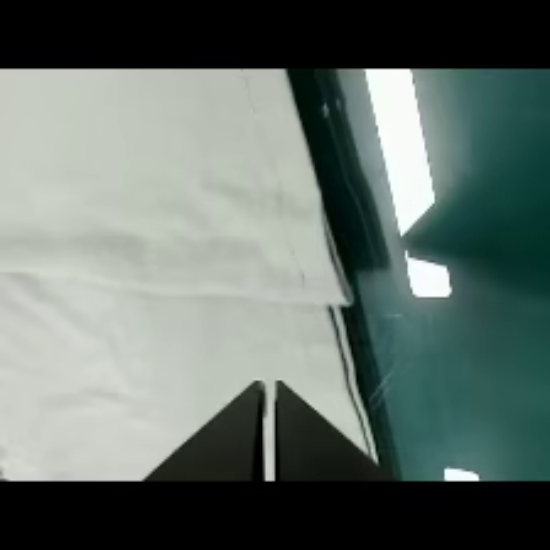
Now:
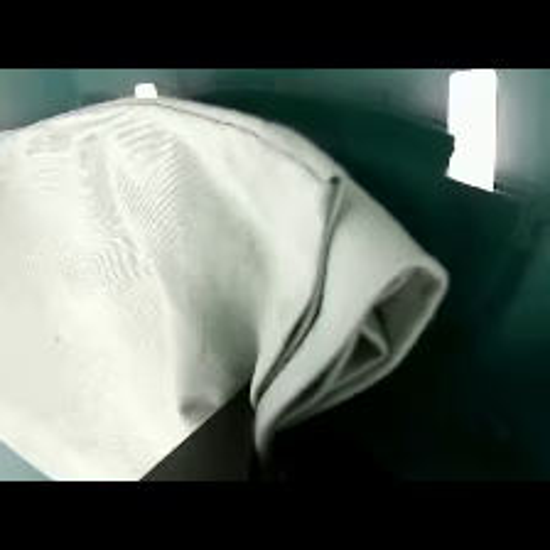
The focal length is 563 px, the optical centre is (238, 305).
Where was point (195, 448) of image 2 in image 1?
on the gripper
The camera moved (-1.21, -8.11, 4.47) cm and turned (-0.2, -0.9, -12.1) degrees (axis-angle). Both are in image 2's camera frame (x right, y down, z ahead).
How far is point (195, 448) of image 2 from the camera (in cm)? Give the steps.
Match in image 1: it moves with the camera, so can't triangulate
Depth by eye ≈ 14.3 cm
